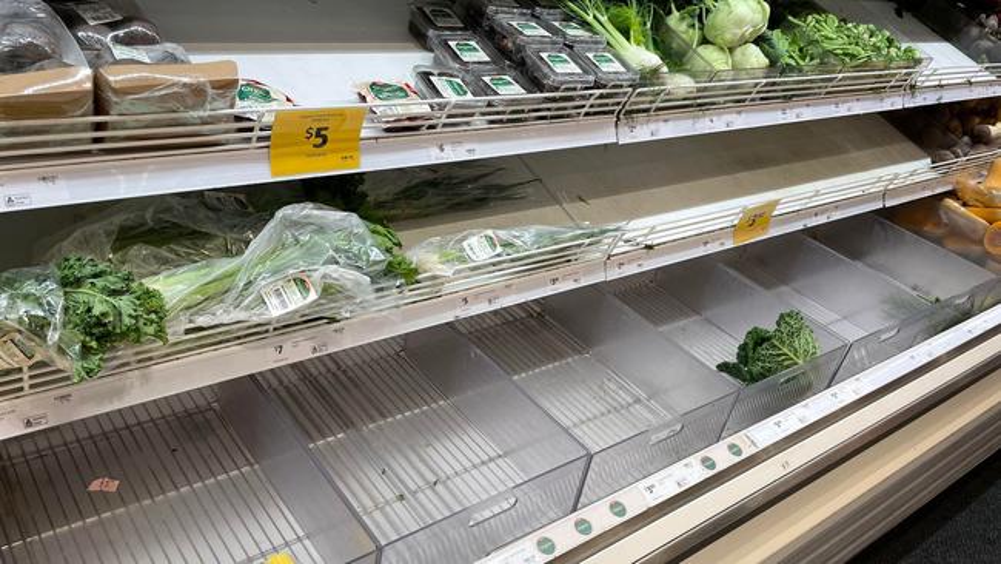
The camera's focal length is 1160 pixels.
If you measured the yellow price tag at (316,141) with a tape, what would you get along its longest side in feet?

Roughly 0.4ft.

